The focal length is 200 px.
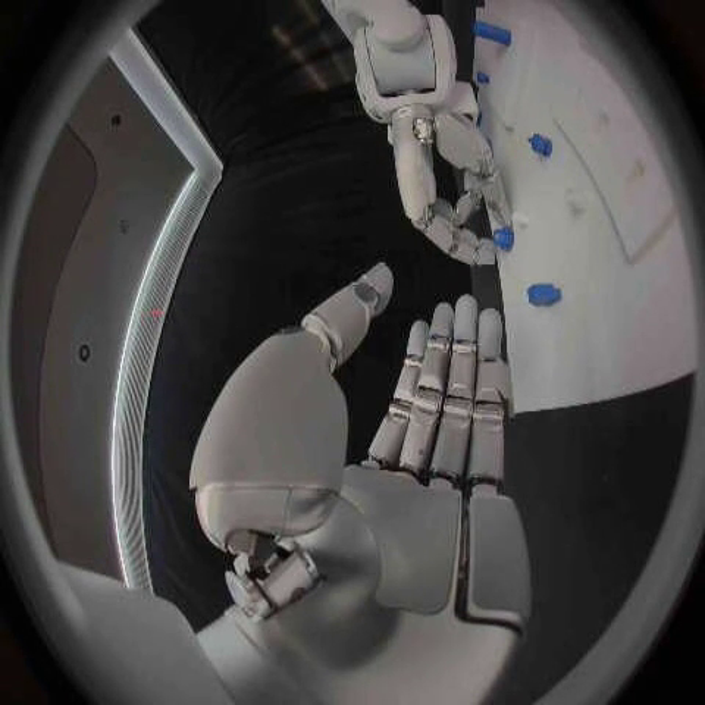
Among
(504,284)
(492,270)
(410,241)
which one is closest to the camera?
(504,284)

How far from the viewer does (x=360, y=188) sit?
0.811m

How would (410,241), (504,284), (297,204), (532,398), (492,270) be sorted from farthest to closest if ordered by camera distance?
1. (297,204)
2. (410,241)
3. (492,270)
4. (504,284)
5. (532,398)

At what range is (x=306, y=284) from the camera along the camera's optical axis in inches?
29.57

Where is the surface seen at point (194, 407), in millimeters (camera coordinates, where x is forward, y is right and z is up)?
(755, -772, -215)

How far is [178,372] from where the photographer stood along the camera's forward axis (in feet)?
2.785

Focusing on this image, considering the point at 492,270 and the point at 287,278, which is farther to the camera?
the point at 287,278

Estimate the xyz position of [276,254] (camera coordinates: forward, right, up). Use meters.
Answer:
(0.841, -0.366, 0.359)

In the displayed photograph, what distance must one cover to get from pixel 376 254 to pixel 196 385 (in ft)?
3.139

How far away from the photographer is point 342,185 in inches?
33.36

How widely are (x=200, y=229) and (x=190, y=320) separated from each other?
765 mm

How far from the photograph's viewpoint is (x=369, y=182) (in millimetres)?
807

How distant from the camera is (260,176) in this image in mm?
1123

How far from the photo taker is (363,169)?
0.845m

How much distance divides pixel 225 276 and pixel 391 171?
0.954 metres

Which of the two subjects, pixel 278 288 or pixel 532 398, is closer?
pixel 532 398

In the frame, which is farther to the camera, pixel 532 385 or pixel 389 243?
pixel 389 243

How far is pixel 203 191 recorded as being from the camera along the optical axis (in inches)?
50.05

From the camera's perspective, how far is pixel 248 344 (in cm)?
75.4

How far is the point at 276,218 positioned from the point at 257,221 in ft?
0.500

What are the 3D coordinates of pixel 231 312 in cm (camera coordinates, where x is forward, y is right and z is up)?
(83.0, -58.9, 14.9)

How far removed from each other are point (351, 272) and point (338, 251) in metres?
0.106

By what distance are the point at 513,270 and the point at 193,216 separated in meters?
2.049
